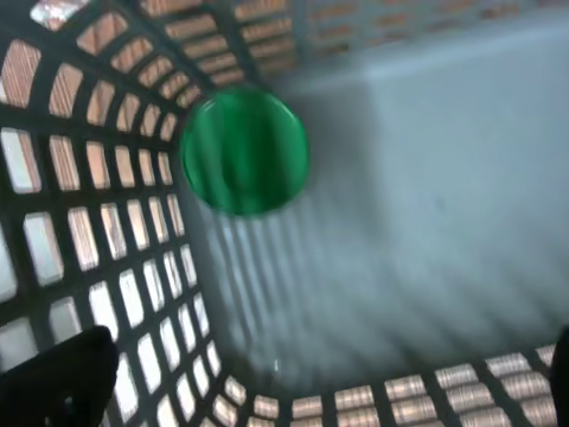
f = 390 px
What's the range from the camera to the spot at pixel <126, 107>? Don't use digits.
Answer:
twenty-one centimetres
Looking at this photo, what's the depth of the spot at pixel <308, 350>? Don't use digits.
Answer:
twenty-nine centimetres
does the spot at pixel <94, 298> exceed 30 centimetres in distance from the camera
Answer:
no
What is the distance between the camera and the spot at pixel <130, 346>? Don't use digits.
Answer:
nineteen centimetres
